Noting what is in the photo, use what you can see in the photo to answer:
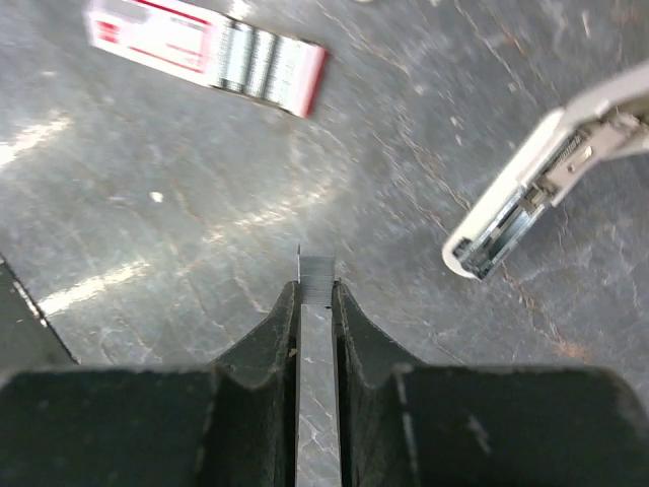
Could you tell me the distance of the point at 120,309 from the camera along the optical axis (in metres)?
0.307

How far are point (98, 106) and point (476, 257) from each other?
249 millimetres

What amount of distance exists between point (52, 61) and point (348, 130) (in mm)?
191

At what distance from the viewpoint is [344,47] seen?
215 mm

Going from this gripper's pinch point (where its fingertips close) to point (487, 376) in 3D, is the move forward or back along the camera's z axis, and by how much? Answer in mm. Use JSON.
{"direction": "back", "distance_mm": 115}

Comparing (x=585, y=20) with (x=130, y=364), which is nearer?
(x=585, y=20)

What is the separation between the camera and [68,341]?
12.94 inches

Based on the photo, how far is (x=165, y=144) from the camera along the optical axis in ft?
0.828

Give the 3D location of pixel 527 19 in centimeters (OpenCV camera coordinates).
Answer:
(10.3, -11.3, 19.7)

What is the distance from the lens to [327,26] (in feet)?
0.699

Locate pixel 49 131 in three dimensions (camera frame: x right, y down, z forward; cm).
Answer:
(-18.3, -7.5, 26.2)

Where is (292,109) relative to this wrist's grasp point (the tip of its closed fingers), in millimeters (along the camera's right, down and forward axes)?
(-14, -93, 70)

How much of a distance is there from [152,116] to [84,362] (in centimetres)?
22.3

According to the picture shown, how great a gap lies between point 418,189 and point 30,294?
0.313 meters

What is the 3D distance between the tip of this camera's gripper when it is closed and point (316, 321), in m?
0.137

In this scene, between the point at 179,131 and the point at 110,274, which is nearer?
the point at 179,131

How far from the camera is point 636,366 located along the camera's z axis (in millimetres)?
254

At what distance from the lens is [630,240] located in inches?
8.93

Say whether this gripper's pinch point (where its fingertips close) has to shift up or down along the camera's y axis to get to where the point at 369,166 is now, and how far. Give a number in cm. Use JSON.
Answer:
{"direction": "up", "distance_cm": 6.4}

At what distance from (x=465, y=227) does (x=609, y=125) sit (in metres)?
0.087

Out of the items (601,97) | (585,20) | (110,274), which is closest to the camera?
(601,97)

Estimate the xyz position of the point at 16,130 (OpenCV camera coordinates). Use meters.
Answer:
(-0.208, -0.077, 0.266)

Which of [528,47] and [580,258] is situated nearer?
[528,47]

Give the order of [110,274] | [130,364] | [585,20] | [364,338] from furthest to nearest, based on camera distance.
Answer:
1. [130,364]
2. [110,274]
3. [585,20]
4. [364,338]

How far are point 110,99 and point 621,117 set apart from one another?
27.4cm

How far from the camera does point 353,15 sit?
209mm

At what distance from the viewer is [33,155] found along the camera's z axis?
0.271m
